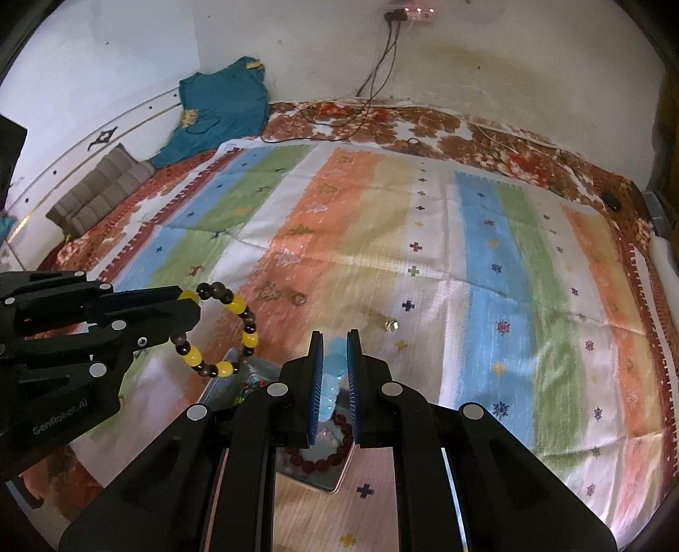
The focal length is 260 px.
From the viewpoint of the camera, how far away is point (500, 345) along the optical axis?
0.287 metres

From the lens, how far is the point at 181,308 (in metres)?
0.112

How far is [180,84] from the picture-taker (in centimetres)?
77.2

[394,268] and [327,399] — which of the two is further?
[394,268]

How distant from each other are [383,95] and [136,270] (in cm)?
95.7

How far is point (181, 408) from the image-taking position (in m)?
0.237

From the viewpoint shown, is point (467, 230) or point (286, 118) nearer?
point (467, 230)

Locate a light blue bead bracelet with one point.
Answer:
[331,369]

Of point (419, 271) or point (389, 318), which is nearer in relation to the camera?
point (389, 318)

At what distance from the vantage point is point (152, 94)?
67.8 centimetres

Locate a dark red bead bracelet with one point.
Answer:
[333,458]

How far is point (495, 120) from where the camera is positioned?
69.3 centimetres

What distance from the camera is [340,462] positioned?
207mm

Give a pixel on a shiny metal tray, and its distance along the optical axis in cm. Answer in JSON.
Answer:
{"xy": [225, 388], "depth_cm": 23.1}

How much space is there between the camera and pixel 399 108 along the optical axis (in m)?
0.778

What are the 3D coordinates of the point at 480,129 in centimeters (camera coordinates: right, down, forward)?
(47.6, -49.6, 68.0)

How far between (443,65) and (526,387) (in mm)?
956

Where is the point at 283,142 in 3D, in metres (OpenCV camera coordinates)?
(-0.168, -0.414, 0.710)

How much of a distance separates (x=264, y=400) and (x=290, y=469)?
203 millimetres

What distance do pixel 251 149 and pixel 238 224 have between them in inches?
15.52
